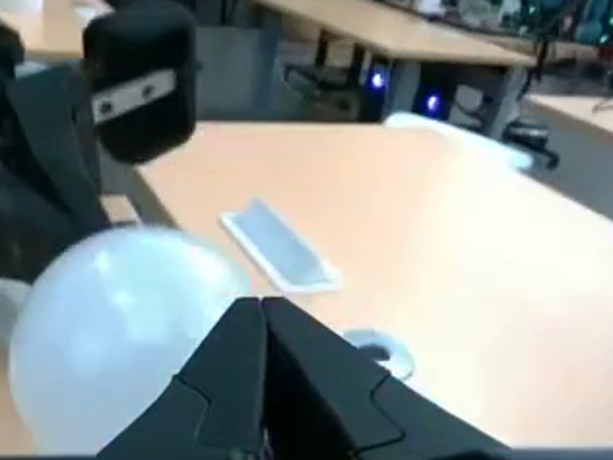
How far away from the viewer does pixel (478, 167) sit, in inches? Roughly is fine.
It's roughly 48 in from the lens.
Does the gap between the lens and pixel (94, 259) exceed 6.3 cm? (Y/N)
Y.
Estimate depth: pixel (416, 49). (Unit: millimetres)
About 2451 mm.
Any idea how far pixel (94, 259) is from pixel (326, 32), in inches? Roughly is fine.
I get 107 in.
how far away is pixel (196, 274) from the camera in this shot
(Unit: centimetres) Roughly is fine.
Maybe 13 cm.
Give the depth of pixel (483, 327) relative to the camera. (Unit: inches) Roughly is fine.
Roughly 28 in from the viewpoint.
